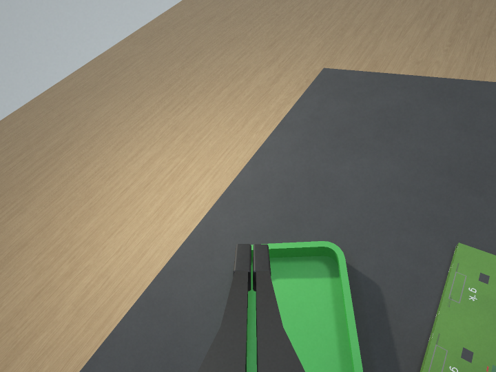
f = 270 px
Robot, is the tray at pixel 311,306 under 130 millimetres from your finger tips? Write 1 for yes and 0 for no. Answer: 0
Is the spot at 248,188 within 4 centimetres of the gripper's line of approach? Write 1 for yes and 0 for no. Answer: 0
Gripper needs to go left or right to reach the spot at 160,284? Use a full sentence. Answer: With respect to the fingers, the spot at 160,284 is located on the left.
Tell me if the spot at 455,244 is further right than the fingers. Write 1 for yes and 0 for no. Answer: 1
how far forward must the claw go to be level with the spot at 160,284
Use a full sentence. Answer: Ignoring sideways offset, the spot at 160,284 is ahead of the fingertips along the gripper's pointing direction by 16 centimetres.
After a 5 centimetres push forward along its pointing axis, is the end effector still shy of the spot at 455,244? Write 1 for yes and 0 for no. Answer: 1
